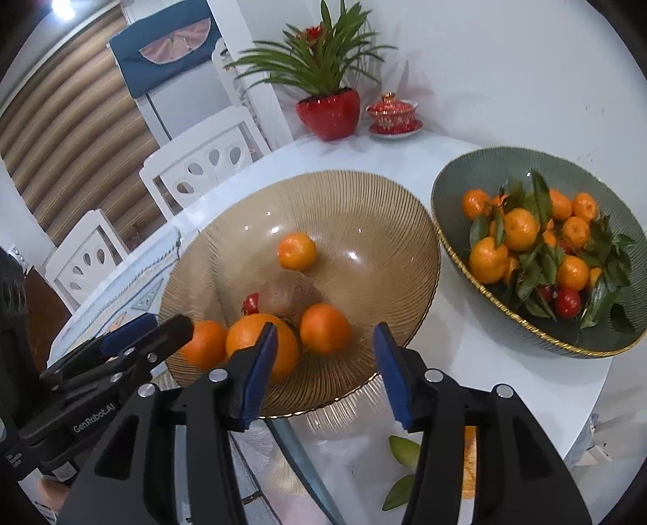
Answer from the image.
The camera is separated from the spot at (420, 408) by 65 mm.
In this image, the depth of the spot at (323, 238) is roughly 294 mm.
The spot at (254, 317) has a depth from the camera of 184 mm.
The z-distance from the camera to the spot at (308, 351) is 206 mm.
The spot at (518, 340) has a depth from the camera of 162 mm.
